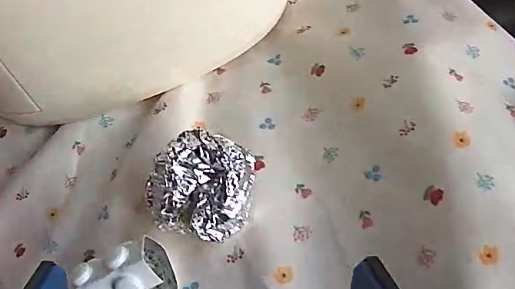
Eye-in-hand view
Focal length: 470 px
To slide the pill blister until it touches the foil ball, which way, left or right, must the pill blister be pushed as seen in the image?
Answer:
right
If motion from the pill blister's position to the foil ball's position continued one more equal step, would it end up to the right or left of the foil ball?
Answer:
right
